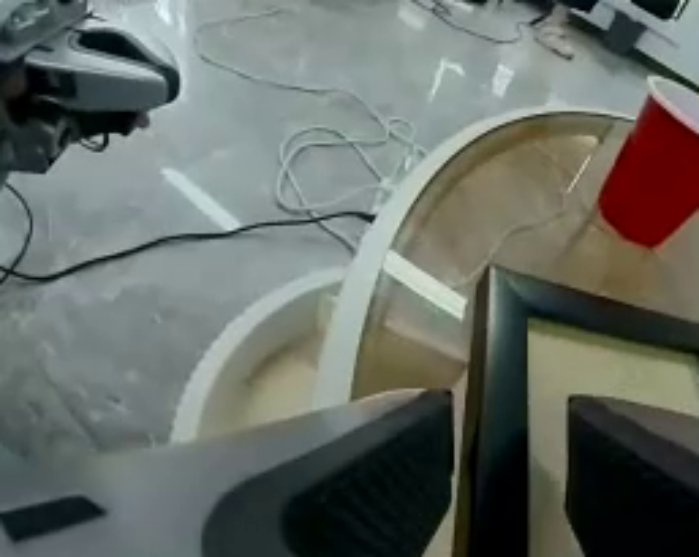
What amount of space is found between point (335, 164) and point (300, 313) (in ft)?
1.613

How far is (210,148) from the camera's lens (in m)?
0.855

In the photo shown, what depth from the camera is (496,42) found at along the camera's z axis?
1700 millimetres

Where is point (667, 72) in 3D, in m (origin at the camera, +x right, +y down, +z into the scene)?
(2.329, -1.548, 2.219)

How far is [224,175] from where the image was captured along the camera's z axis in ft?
2.673

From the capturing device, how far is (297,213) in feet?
2.575

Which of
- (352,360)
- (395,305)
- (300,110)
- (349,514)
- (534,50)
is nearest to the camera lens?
(349,514)

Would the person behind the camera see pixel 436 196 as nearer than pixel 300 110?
Yes

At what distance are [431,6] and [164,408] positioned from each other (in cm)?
210.3

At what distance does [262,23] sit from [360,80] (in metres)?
0.443

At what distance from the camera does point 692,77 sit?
2.115 meters

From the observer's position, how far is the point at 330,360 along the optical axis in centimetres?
13.4

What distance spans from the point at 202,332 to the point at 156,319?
0.230 feet

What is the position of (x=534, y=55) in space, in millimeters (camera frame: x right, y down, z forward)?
(871, -1121, 1726)

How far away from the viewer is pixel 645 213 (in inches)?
7.10

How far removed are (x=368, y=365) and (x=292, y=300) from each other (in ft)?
1.050

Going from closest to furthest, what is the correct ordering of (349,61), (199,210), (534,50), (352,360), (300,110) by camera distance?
(352,360)
(199,210)
(300,110)
(349,61)
(534,50)

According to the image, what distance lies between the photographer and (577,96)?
4.872 ft

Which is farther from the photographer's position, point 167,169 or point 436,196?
point 167,169

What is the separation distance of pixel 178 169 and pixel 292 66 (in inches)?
20.81

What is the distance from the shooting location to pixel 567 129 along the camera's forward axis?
0.260 meters

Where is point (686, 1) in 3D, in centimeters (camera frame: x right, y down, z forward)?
(234.2, -202.9, 188.0)

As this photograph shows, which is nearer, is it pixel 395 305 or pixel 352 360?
pixel 352 360
